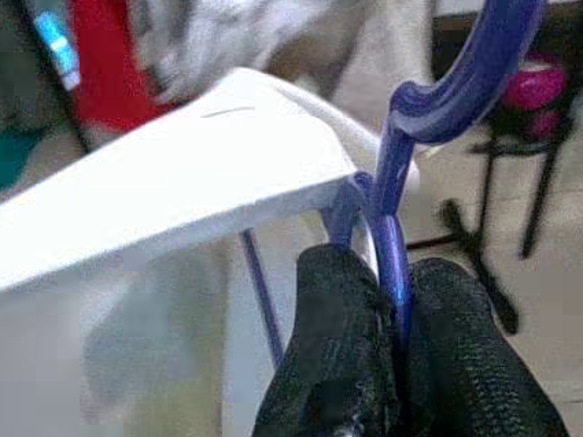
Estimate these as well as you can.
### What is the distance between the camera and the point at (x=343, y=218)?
Around 4.2 inches.

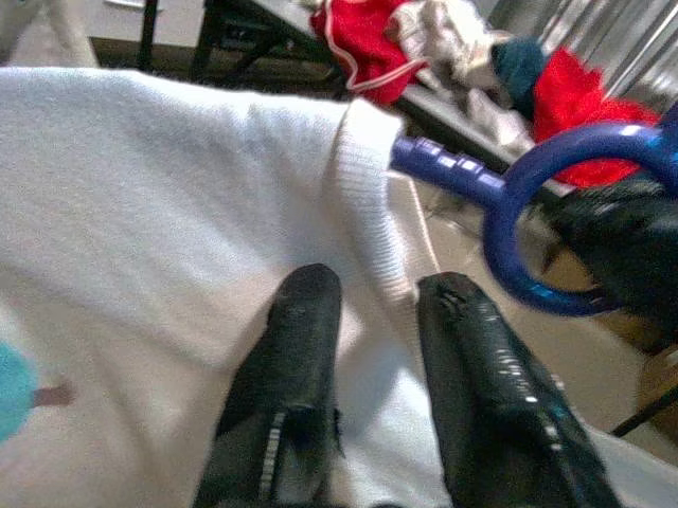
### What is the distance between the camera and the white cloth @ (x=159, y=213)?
Around 3.9 inches.

